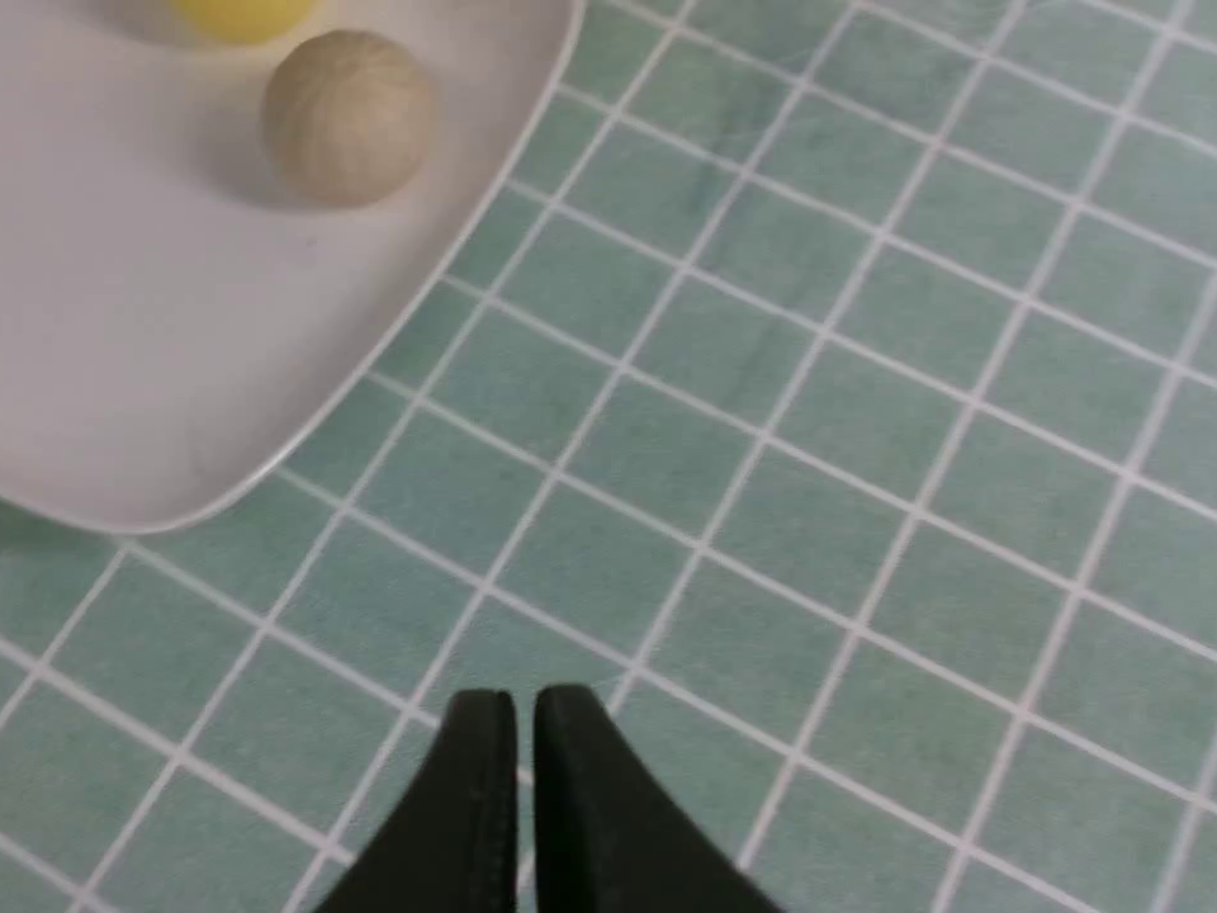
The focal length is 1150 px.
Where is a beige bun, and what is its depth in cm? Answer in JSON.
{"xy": [349, 118], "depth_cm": 33.8}
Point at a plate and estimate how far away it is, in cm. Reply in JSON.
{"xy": [17, 317], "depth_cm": 35.7}
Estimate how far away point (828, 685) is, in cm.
31.8
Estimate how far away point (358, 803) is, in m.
0.31
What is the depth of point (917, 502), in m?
0.34
